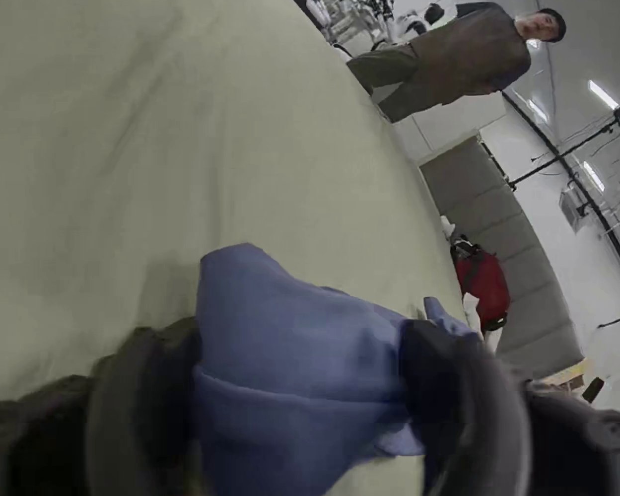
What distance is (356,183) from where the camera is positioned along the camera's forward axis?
382 millimetres

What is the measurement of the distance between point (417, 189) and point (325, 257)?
80.7 centimetres

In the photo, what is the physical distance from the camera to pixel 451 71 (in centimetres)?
109.3

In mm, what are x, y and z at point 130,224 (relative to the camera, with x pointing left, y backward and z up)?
(76, -105, 7)

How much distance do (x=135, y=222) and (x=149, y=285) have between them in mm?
28

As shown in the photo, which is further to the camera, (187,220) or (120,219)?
(187,220)

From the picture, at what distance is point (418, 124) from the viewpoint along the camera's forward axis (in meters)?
3.121

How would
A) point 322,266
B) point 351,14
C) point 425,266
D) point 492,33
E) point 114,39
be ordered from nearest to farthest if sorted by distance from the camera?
point 114,39 → point 322,266 → point 425,266 → point 492,33 → point 351,14

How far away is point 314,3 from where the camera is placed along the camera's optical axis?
2.607 metres

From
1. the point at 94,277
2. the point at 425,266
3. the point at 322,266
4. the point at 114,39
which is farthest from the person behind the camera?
the point at 425,266

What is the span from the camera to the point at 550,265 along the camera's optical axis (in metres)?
0.810

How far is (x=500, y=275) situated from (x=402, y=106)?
0.987 metres

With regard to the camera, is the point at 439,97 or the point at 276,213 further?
the point at 439,97

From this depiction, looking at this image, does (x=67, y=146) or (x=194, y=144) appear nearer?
(x=67, y=146)

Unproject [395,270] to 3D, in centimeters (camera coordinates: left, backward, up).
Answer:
(-11.6, -37.6, -3.3)

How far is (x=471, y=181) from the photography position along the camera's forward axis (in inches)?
43.78

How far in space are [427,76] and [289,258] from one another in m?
1.419

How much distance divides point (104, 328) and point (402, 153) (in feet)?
3.513

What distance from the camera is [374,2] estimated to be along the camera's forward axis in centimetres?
223.2

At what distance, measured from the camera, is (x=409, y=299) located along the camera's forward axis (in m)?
0.383

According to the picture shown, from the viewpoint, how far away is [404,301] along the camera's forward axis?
0.361 m

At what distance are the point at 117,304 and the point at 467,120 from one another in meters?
3.905

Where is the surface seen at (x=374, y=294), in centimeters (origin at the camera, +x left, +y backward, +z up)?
(-6.5, -28.6, -4.9)
